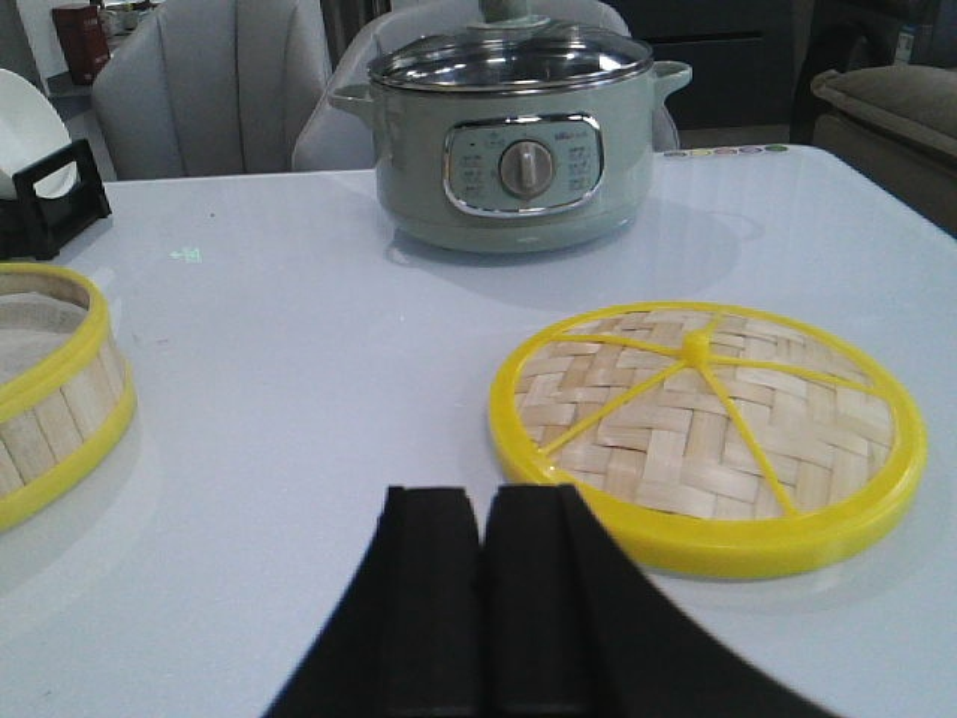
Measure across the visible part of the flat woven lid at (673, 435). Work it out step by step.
True span ≈ 20.6 cm
Edge pixels: (489, 411), (921, 468)
Span in the image = sqrt((921 - 489)^2 + (468 - 411)^2) = 436 px
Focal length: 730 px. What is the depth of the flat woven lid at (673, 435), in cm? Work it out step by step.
Distance = focal length * true span / span in the image = 730 * 20.6 / 436 = 34.5 cm
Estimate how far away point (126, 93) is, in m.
1.42
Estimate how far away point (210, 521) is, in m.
0.36
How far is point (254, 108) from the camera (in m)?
1.47
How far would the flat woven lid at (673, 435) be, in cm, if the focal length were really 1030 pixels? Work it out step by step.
Distance = focal length * true span / span in the image = 1030 * 20.6 / 436 = 48.7 cm
